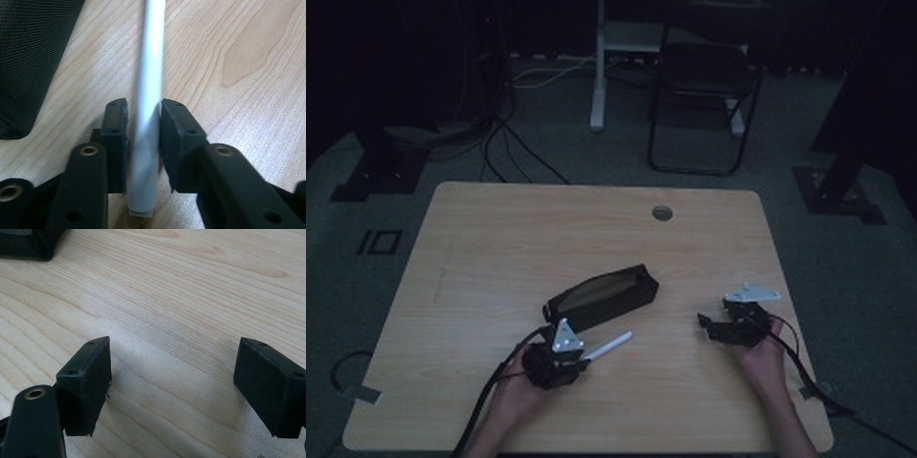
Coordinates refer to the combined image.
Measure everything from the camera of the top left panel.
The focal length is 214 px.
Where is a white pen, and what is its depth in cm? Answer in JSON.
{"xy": [149, 91], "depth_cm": 9.9}
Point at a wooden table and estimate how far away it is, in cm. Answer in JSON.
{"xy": [260, 67], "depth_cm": 13.0}
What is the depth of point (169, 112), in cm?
8.6
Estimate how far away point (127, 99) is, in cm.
11.4
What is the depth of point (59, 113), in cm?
11.5
